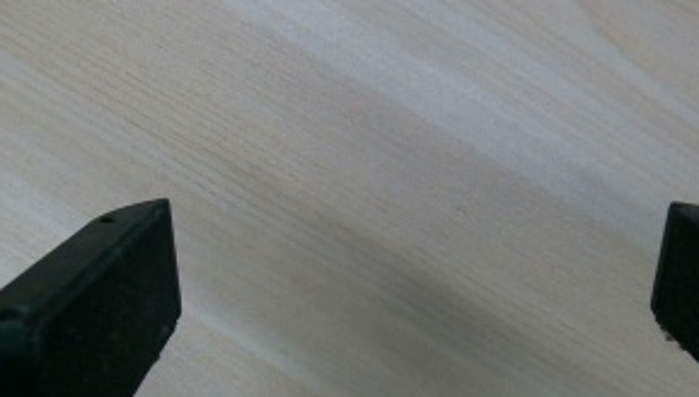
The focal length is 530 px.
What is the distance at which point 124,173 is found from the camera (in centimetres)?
15.0

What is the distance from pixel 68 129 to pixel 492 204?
4.84 inches

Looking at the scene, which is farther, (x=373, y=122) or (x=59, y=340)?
(x=373, y=122)

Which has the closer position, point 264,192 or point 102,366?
point 102,366

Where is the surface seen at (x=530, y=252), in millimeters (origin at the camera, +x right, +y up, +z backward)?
(52, -16, -150)

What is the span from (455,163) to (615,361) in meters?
0.072

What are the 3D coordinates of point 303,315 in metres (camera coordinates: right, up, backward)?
(-0.013, -0.032, -0.146)

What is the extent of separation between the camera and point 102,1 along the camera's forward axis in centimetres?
15.7

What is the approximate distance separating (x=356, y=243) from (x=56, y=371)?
94mm

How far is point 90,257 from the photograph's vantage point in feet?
0.237

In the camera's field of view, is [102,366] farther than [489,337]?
No

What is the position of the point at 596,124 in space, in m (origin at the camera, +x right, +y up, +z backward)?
(0.074, 0.022, -0.155)

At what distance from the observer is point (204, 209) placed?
0.149 meters

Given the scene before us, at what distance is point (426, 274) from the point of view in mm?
148

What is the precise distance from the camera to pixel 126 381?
0.078m

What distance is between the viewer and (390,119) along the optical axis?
0.154m

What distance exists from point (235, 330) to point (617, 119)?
0.419 ft

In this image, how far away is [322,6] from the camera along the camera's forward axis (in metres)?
0.158

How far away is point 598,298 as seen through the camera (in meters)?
0.148

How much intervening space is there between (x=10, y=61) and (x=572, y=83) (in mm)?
166

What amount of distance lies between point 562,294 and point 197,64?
0.125m
